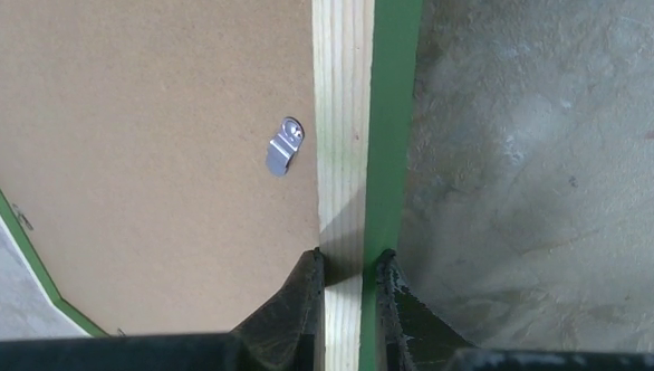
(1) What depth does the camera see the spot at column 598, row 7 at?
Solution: 6 inches
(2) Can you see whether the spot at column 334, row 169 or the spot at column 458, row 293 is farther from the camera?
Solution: the spot at column 458, row 293
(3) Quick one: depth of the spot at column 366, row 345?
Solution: 6 inches
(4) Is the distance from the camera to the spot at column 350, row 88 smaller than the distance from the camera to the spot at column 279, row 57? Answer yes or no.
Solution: yes
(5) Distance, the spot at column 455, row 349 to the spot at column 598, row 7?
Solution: 5 inches
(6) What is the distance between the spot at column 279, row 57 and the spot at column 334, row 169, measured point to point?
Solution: 3 inches
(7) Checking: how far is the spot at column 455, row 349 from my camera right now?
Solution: 3 inches
